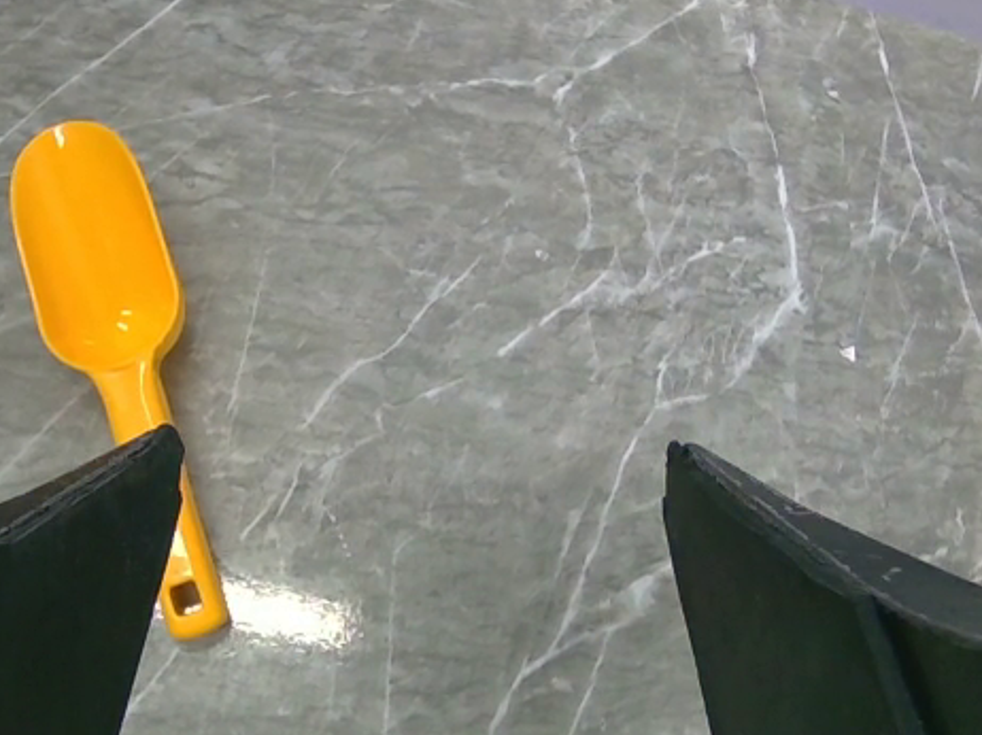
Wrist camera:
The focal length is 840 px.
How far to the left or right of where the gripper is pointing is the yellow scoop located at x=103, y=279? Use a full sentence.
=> Compared with the fingertips, the yellow scoop located at x=103, y=279 sits off to the side by 14.6 centimeters left.
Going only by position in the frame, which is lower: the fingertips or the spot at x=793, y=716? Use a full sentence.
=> The spot at x=793, y=716 is lower in the frame.
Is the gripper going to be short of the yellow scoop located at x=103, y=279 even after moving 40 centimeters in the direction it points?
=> no
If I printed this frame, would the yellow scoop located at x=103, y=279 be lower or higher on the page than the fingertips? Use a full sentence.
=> The yellow scoop located at x=103, y=279 is higher in the frame.
